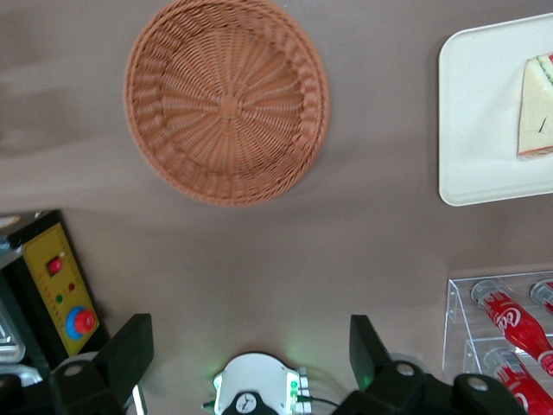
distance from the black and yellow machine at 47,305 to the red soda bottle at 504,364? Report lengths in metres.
0.746 meters.

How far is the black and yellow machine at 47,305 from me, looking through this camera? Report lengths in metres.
0.548 meters.

